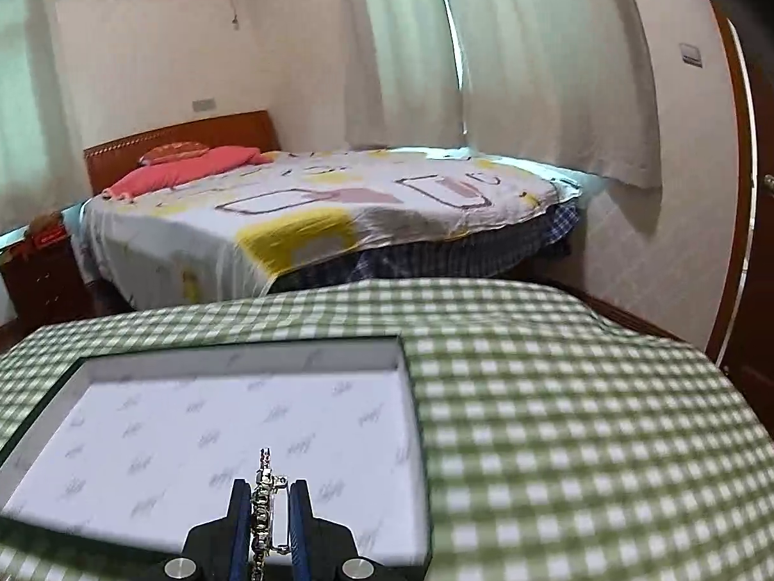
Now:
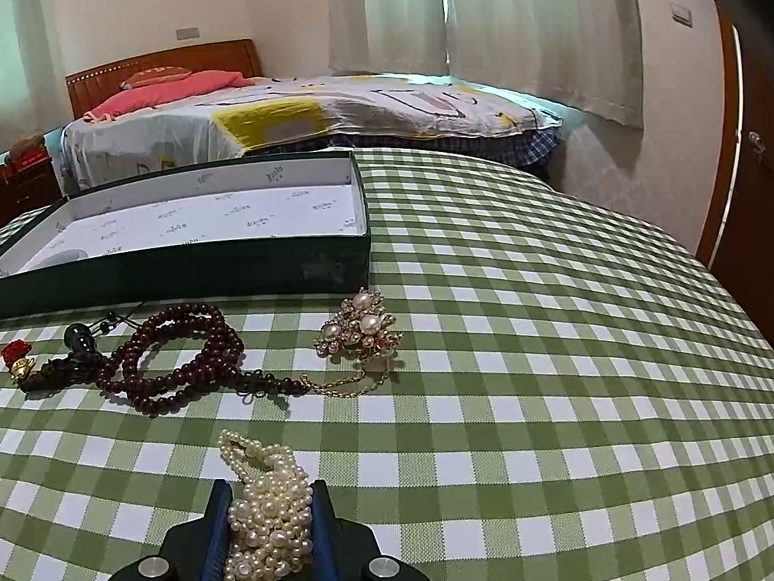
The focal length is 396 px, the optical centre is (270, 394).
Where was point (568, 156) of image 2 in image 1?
[588, 225]
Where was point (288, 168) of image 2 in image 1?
[328, 353]
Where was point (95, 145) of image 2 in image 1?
[114, 232]
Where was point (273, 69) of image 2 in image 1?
[289, 140]
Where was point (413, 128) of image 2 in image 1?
[442, 229]
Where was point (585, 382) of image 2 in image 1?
out of view
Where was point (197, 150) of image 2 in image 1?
[220, 271]
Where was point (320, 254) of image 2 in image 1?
hidden
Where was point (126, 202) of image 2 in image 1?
[149, 372]
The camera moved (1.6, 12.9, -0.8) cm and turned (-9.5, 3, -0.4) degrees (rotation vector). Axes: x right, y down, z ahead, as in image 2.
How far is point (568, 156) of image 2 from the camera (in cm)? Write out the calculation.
Match in image 1: (588, 225)
Lens distortion: too large to triangulate
Depth by eye: about 102.8 cm
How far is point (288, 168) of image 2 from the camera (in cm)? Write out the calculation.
Match in image 1: (328, 353)
Lens distortion: too large to triangulate
Depth by eye: about 34.3 cm
